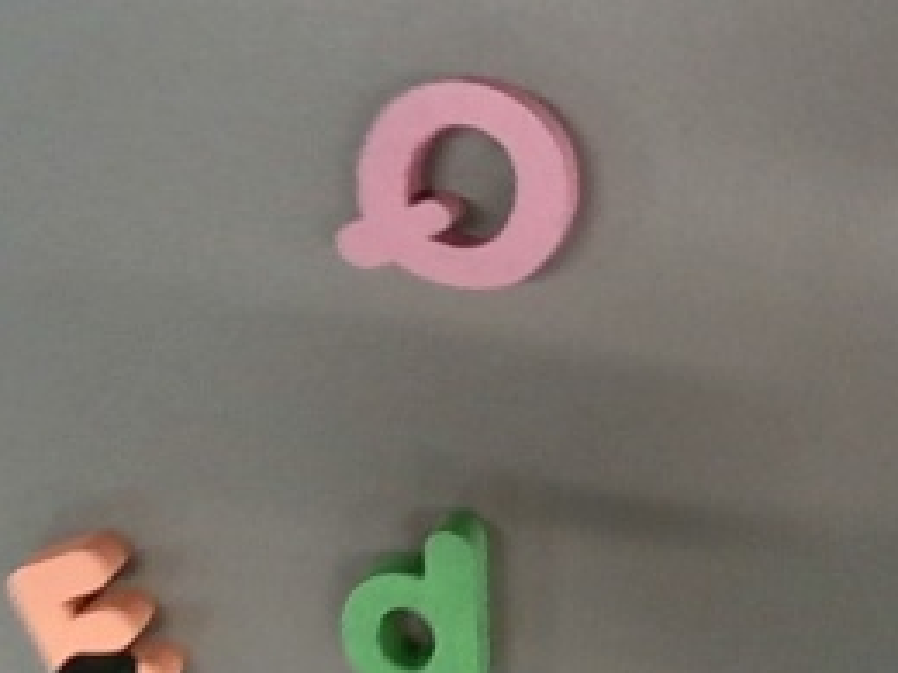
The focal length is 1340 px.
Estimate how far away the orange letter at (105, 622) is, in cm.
24.4
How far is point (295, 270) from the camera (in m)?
0.218
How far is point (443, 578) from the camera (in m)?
0.220
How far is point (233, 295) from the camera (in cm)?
22.1
